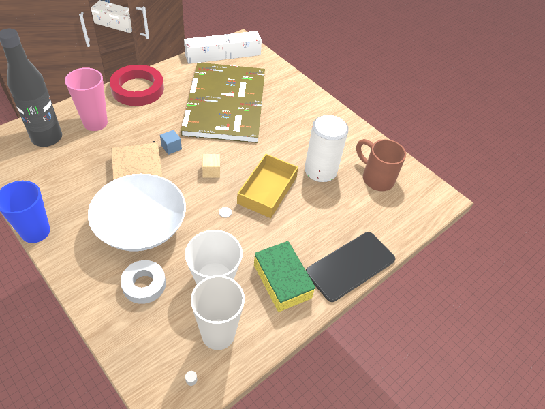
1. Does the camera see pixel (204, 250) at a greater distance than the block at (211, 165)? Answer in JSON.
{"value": false}
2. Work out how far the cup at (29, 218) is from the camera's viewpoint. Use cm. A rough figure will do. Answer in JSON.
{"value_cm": 78}
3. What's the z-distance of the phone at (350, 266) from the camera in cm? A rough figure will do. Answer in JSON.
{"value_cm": 85}
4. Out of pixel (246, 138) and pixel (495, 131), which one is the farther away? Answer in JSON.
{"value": "pixel (495, 131)"}
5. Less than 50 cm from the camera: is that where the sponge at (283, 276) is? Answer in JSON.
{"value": false}
